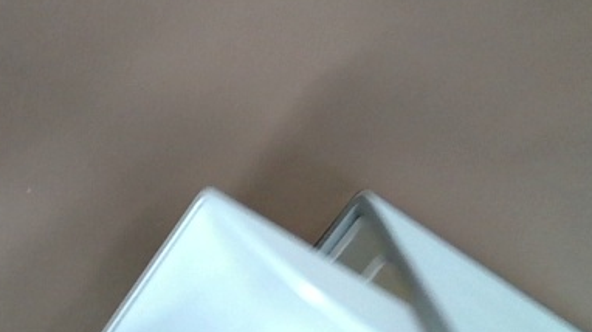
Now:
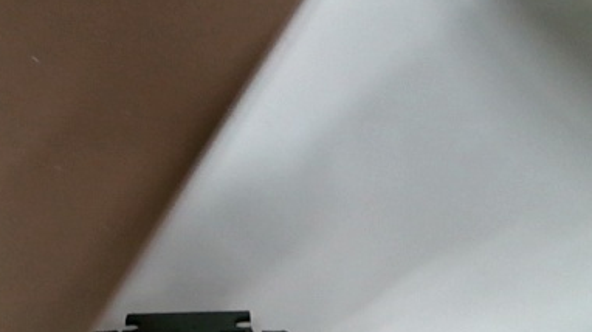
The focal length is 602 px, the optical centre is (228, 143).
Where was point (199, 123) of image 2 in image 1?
[141, 233]
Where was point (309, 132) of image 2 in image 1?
[163, 317]
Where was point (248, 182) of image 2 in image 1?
out of view
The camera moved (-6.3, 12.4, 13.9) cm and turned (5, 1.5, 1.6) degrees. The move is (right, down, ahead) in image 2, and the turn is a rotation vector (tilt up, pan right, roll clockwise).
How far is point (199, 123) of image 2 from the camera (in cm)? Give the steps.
Same point in image 1: (141, 233)
Lens distortion: small
Corrected for the turn = (141, 233) rotated by (-5, -1.5, -1.6) degrees = (127, 291)
Disparity in y = 291 - 123 = 168 px
Pixels from centre = 291 - 143 = 148 px
Depth = (focal length * move down - pixels from centre * move ahead) / disparity = (602 * 12.4 - 148 * 13.9) / 168 = (7464.8 - 2057.2) / 168 = 5407.6 / 168 = 32.2 cm
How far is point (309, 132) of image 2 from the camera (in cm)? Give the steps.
Same point in image 1: (163, 317)
Lens distortion: small
Corrected for the turn = (163, 317) rotated by (-5, -1.5, -1.6) degrees = (151, 378)
Disparity in y = 378 - 132 = 246 px
Pixels from centre = 378 - 143 = 235 px
Depth = (focal length * move down - pixels from centre * move ahead) / disparity = (602 * 12.4 - 235 * 13.9) / 246 = (7464.8 - 3266.5) / 246 = 4198.3 / 246 = 17.1 cm
